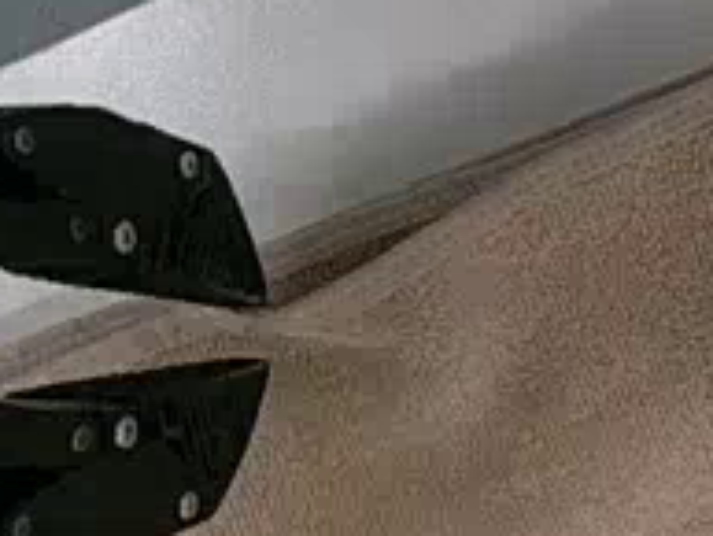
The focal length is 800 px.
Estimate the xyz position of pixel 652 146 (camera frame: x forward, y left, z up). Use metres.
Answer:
(0.204, -0.078, 0.033)

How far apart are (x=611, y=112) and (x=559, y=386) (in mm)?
78

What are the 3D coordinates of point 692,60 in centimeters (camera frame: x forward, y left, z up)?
(20.7, -9.0, 5.6)

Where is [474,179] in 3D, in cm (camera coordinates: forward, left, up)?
(21.8, -3.2, 2.4)

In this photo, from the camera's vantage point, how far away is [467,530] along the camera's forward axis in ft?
0.755

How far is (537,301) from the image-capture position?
0.717 feet

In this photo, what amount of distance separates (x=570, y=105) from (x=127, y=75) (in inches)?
4.55

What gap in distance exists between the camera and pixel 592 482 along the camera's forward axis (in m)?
0.222

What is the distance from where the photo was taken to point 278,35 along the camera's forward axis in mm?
222

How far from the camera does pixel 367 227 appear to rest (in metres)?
0.224

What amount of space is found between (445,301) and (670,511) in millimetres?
93

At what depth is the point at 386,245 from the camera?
22.3cm

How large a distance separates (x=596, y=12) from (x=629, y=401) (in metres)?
0.107

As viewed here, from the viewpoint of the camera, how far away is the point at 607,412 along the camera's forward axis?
0.724ft

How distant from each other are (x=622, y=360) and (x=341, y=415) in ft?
0.267

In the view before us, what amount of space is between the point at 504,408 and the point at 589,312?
37 millimetres

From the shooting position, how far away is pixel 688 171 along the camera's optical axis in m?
0.205

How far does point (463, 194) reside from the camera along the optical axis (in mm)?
218
